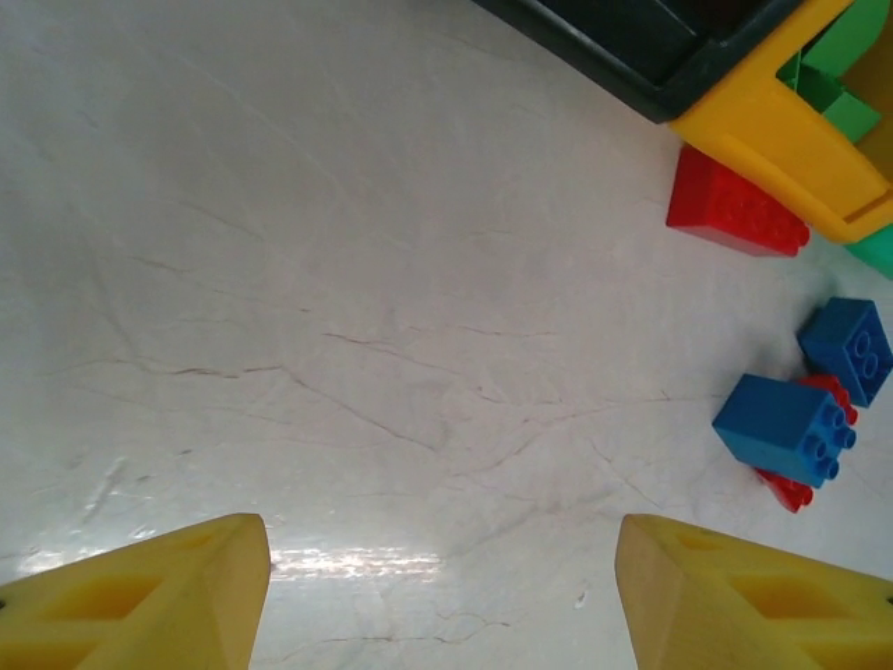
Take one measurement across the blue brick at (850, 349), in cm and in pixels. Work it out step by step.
True span ≈ 3.7 cm
Opposite edges: (829, 373), (879, 320)
Span in pixels = sqrt((879 - 829)^2 + (373 - 320)^2) = 73 px
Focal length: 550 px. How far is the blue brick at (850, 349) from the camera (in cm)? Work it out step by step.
Depth = focal length * true span / span in pixels = 550 * 3.7 / 73 = 27.9 cm
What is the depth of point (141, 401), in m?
0.140
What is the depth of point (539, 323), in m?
0.198
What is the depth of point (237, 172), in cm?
14.4
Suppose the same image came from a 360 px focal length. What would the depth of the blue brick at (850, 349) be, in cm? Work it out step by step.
Depth = focal length * true span / span in pixels = 360 * 3.7 / 73 = 18.2 cm
